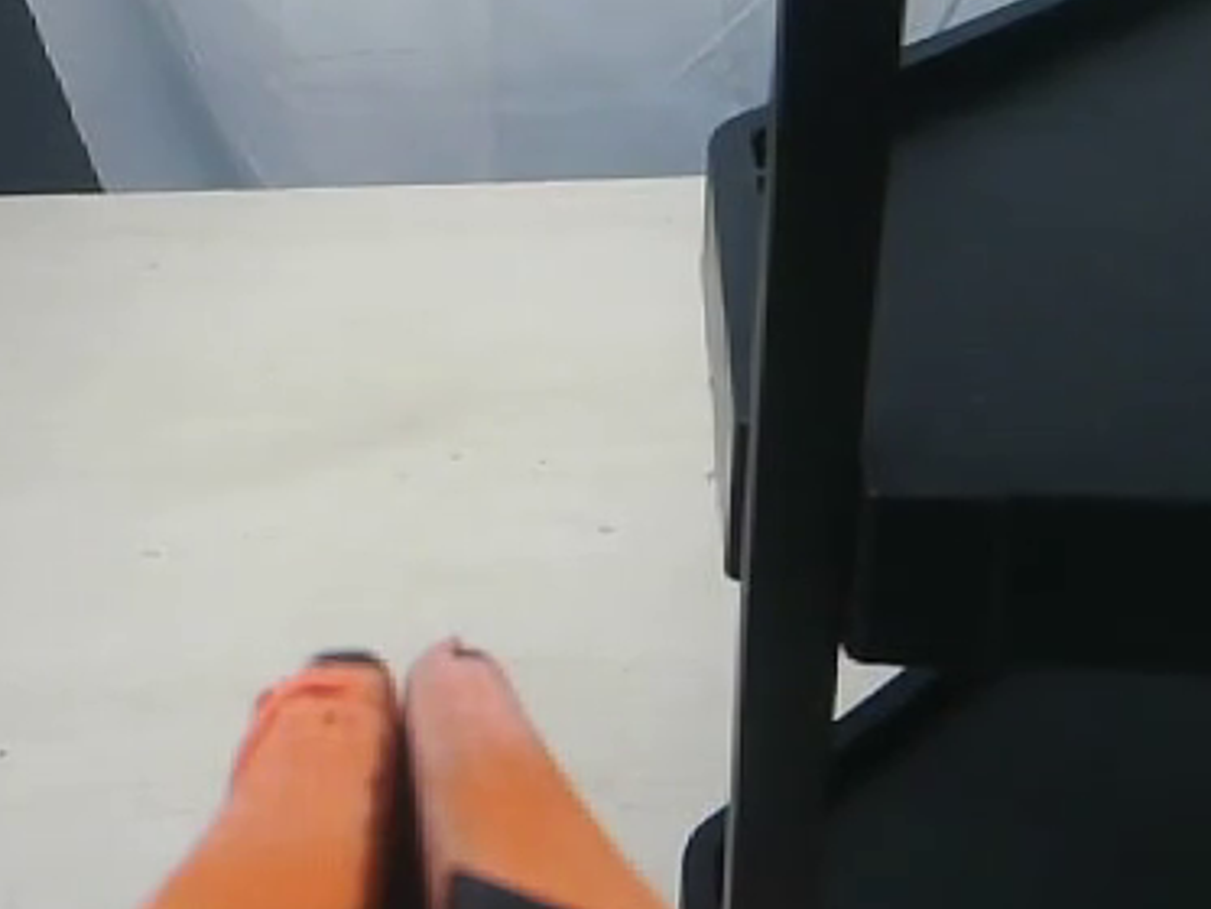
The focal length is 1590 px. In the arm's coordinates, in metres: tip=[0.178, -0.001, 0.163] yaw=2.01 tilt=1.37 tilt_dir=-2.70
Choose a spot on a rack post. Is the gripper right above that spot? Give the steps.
Rack post: pixel (829, 284)
Going straight down, the gripper lands: below the image
Offset right in the image ~ 0.051 m
Offset up in the image ~ 0.079 m
Image right, in the arm's axes = (cos(yaw), sin(yaw)) = (cos(2.01), sin(2.01)) = (-0.425, 0.905)
Image up, in the arm's axes = (-sin(yaw), cos(yaw)) = (-0.905, -0.425)
Move = offset right * image right + offset up * image up = 0.051 * (-0.425, 0.905) + 0.079 * (-0.905, -0.425) = (-0.093, 0.013) m
Goal = tip + move = (0.178, -0.001) + (-0.093, 0.013) = (0.085, 0.012) m
Distance to move = sqrt((-0.093)**2 + 0.013**2) = 0.094 m
Lined up (within 0.02 m)? 0.094 >= 0.02, so no
